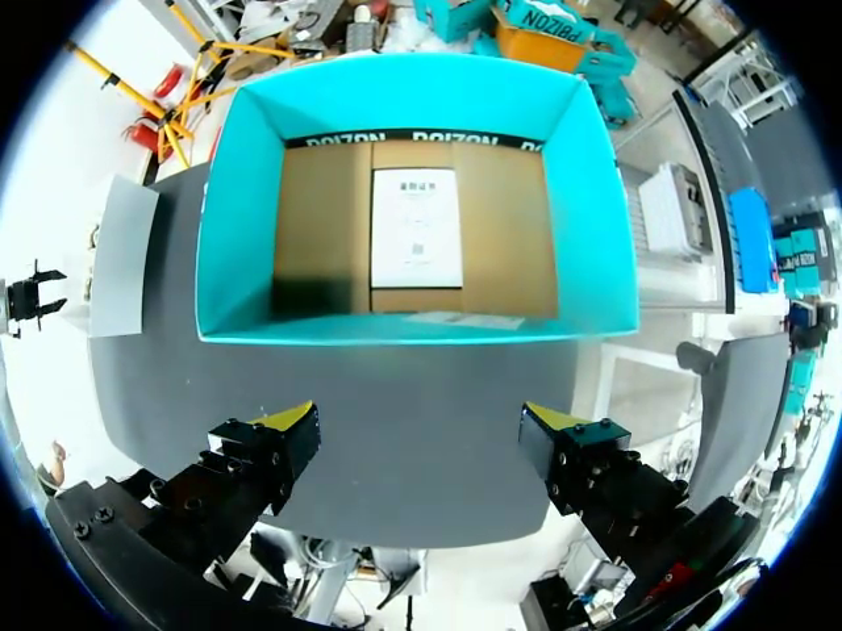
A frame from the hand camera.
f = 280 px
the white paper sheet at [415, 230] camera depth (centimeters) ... 34.8
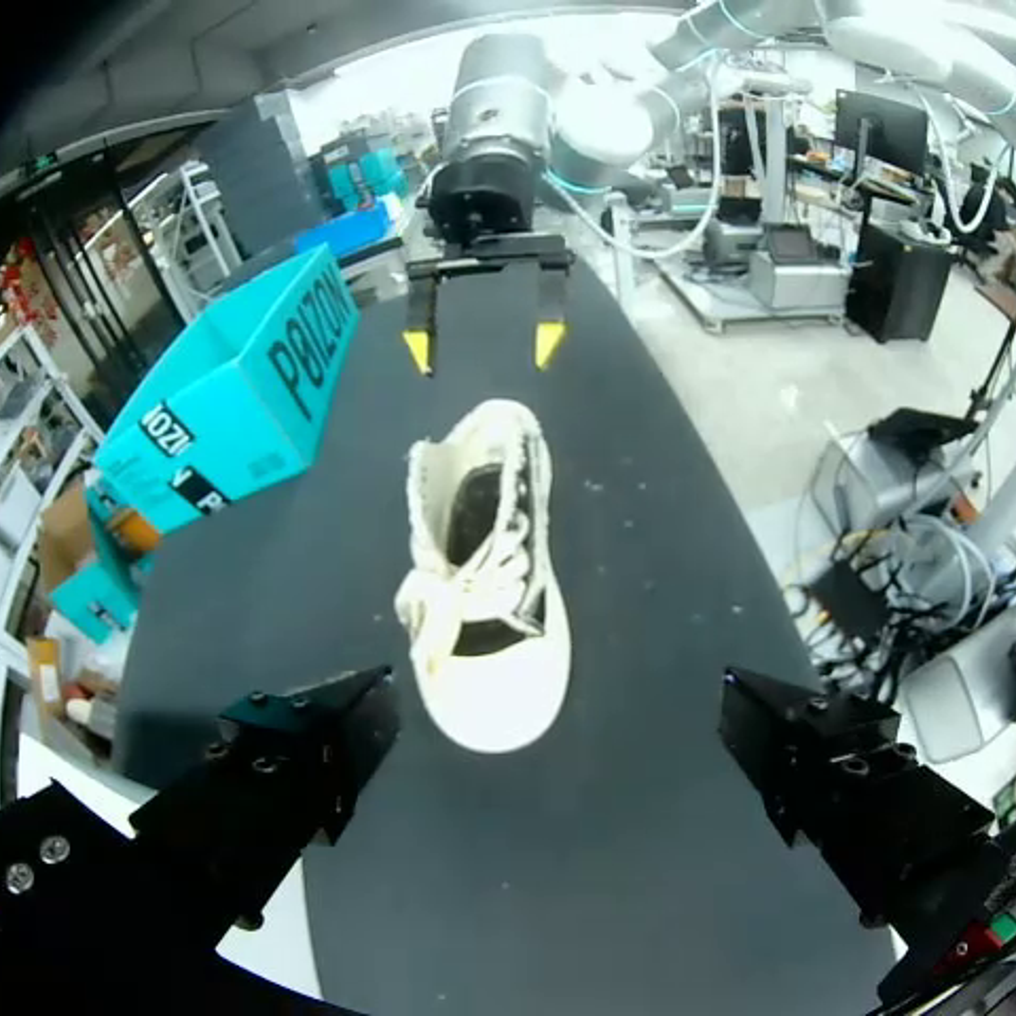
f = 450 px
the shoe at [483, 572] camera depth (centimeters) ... 23.3
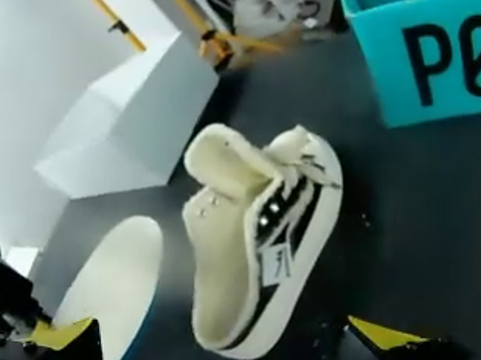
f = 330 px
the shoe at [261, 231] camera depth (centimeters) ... 27.2
